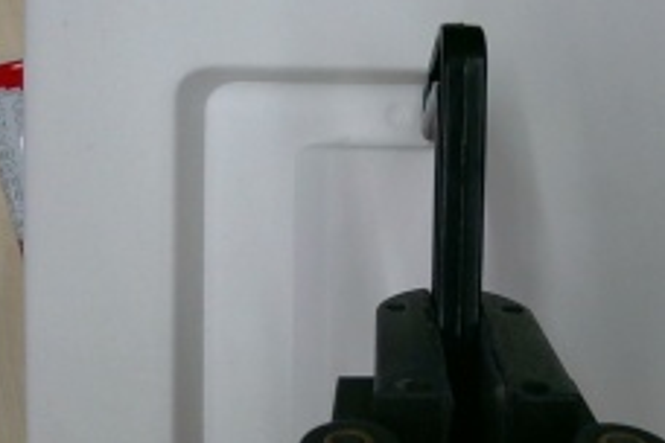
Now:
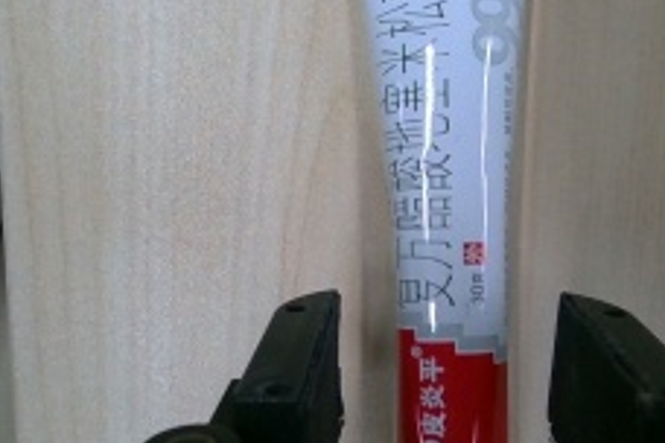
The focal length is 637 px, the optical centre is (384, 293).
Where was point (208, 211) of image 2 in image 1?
out of view
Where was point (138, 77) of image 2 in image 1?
out of view
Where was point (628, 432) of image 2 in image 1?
on the gripper
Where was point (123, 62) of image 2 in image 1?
out of view
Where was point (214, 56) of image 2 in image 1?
out of view
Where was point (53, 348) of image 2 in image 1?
out of view
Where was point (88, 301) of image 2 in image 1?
out of view
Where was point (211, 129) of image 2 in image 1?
out of view
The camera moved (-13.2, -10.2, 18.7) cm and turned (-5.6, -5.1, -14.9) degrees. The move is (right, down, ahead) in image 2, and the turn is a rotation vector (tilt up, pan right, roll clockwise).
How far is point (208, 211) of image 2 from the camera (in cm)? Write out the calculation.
In image 1: out of view, so can't triangulate
Depth by eye ≈ 12.7 cm
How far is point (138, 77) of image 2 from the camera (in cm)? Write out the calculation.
In image 1: out of view, so can't triangulate
Depth by eye ≈ 12.3 cm
